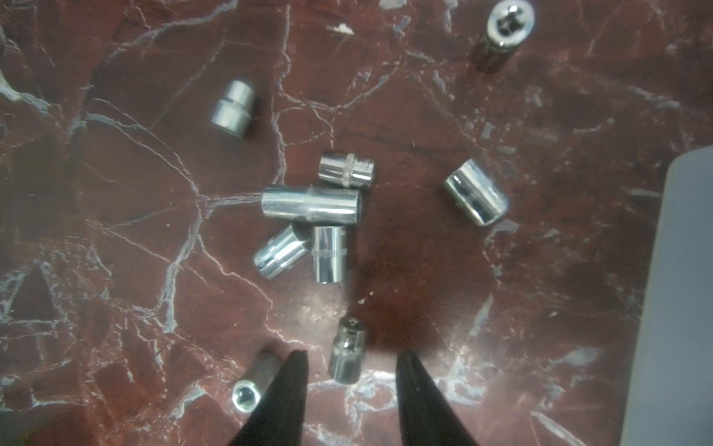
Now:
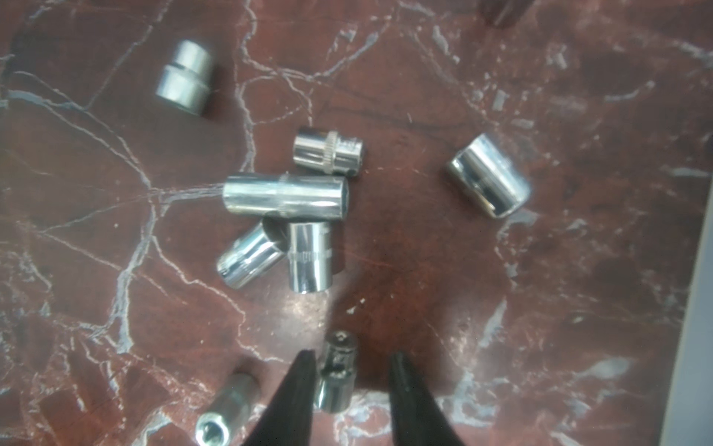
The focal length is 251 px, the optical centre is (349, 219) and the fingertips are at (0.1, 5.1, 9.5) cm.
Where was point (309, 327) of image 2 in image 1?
[326, 314]
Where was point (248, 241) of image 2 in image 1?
[280, 240]
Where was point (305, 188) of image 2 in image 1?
[327, 198]
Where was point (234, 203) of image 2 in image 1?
[270, 209]
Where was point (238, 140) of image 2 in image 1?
[272, 158]
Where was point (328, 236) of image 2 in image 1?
[344, 238]
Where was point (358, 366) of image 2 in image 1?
[366, 349]
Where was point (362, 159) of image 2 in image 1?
[373, 176]
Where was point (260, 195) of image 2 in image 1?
[291, 203]
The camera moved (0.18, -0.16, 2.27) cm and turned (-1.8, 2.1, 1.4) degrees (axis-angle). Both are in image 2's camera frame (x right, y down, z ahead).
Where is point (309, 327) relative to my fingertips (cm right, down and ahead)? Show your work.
In image 1: (326, 314)
Lens distortion: small
With the camera's turn undone = (326, 314) rotated by (1.8, -2.1, -1.4) degrees = (319, 306)
Disparity in y = 306 - 327 = -21 px
Pixels from centre = 306 - 219 = 87 px
Depth = (focal length · move down - pixels from centre · move ahead) / disparity = (251 · (-0.16) - 87 · 2.27) / (-21) = (-40.16 - 197.49) / (-21) = -237.65 / (-21) = 11.3 cm
Right of the camera ≈ -1.8 cm
Down from the camera ≈ 4.5 cm
From the fingertips = (right, down, depth) - fingertips = (-1.8, 4.5, 11.3) - (0.1, 5.1, 9.5) = (-1.9, -0.6, 1.8) cm
Would the fingertips close on that exact spot? no
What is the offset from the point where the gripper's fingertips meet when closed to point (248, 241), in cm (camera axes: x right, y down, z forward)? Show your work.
In image 1: (280, 240)
Lens distortion: small
With the camera's turn undone = (280, 240) rotated by (1.8, -2.1, -1.4) degrees = (271, 234)
Disparity in x = 271 - 248 = 23 px
Pixels from centre = 271 - 349 = -78 px
Depth = (focal length · move right - pixels from centre · move ahead) / disparity = (251 · 0.18 - (-78) · 2.27) / 23 = (45.18 - (-177.06)) / 23 = 222.24 / 23 = 9.7 cm
Right of the camera = (x - centre x) · depth / focal length = (248 - 349) · 9.7 / 251 = -3.9 cm
Down from the camera = (y - centre y) · depth / focal length = (241 - 219) · 9.7 / 251 = 0.9 cm
From the fingertips = (right, down, depth) - fingertips = (-3.9, 0.9, 9.7) - (0.1, 5.1, 9.5) = (-4.0, -4.2, 0.2) cm
Would the fingertips close on that exact spot? no
